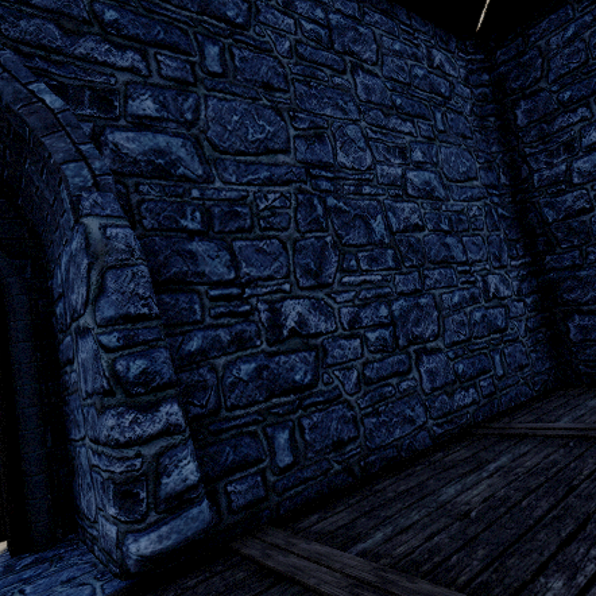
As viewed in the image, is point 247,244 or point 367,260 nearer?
point 247,244

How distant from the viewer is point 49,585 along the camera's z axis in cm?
301

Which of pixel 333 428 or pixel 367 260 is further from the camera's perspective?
pixel 367 260

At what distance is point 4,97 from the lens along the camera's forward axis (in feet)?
9.52

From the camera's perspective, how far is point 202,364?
3.35 m

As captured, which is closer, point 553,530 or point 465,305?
point 553,530

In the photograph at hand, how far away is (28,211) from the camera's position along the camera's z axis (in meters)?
3.83

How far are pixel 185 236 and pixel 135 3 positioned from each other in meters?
2.03

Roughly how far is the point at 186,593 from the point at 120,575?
21.7 inches

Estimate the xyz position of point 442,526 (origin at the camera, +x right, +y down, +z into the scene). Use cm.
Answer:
(94, 147, 271)

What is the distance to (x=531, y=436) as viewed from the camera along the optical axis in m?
4.22

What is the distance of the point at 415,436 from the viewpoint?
4.48 metres

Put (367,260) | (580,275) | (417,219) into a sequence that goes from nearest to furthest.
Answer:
1. (367,260)
2. (417,219)
3. (580,275)

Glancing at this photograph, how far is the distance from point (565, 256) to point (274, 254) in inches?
201

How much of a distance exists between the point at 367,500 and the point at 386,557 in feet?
3.19

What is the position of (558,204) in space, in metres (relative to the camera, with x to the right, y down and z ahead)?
(4.12, -1.48, 6.56)

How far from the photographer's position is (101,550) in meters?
3.11

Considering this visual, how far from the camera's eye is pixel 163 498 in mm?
2758

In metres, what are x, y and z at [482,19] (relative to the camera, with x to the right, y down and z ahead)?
(2.94, -4.42, 6.71)

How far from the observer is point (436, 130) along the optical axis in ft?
19.7

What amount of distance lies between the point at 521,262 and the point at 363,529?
5.28 metres

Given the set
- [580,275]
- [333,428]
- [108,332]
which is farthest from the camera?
[580,275]

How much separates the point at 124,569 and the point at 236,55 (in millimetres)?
4310
